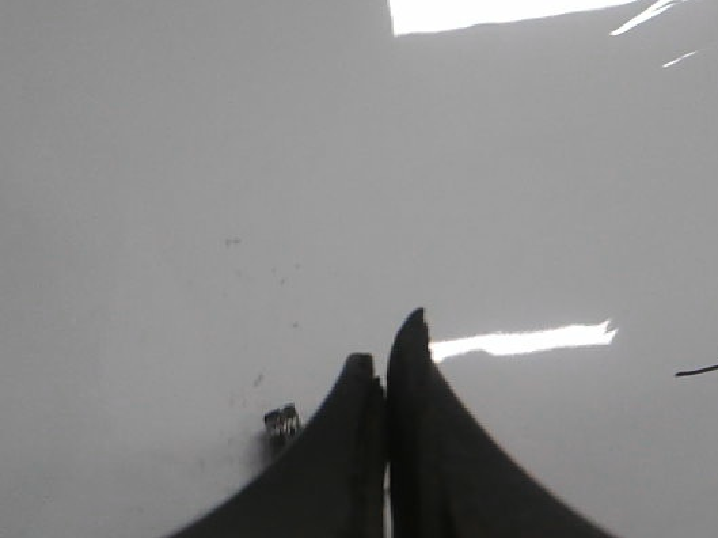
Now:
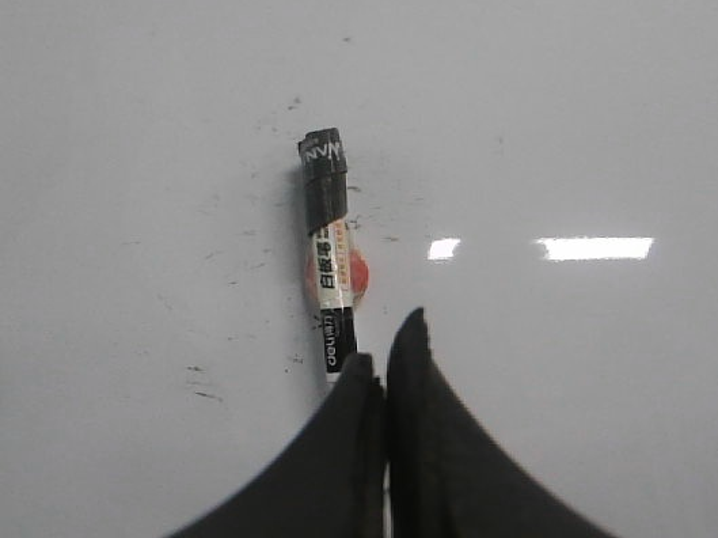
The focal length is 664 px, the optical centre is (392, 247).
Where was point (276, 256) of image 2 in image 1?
hidden
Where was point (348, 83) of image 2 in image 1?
[290, 356]
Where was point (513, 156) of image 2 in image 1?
hidden
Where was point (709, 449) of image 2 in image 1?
out of view
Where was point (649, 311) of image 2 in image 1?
hidden
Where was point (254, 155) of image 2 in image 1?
[220, 424]
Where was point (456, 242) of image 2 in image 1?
hidden
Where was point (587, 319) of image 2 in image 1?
hidden
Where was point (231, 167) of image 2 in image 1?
[202, 436]
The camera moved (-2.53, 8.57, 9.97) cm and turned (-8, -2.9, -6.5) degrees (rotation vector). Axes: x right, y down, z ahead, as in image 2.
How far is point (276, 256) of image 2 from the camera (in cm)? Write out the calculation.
Same point in image 1: hidden, so can't triangulate
Depth by eye ≈ 33.1 cm
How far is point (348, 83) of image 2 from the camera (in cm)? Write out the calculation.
Same point in image 1: (290, 356)
Lens distortion: small
With the camera's turn undone = (290, 356) rotated by (8, 2.9, 6.5) degrees = (319, 252)
Disparity in y = 252 − 83 = 169 px
Pixels from centre = 252 − 247 = 5 px
Depth = (focal length × move down − pixels from centre × move ahead) / disparity = (664 × 8.57 − 5 × 9.97) / 169 = (5690.48 − 49.85) / 169 = 5640.63 / 169 = 33.4 cm
